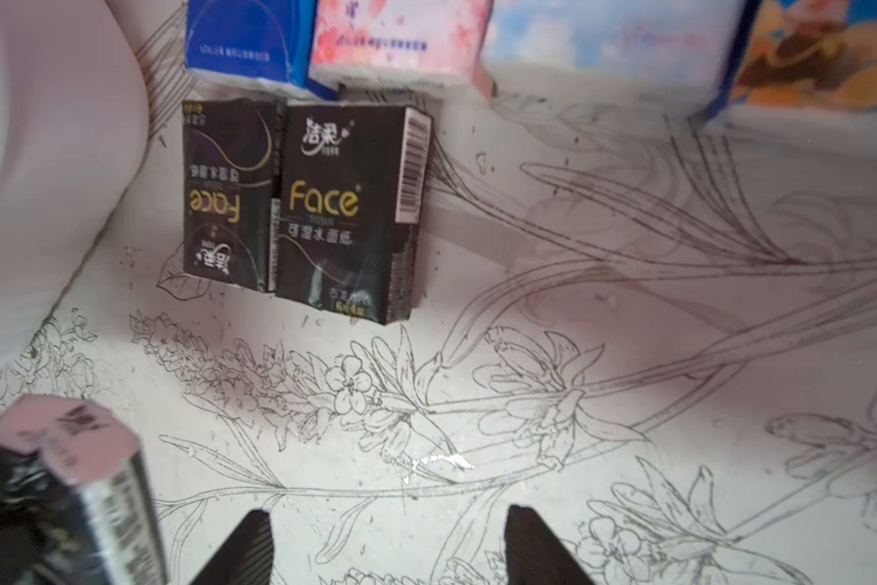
Q: Work out where to send the fingers, relative to themselves, to reach the storage box at <59, 121>. No need to be exact.
A: left 0.12 m, up 0.07 m and forward 0.10 m
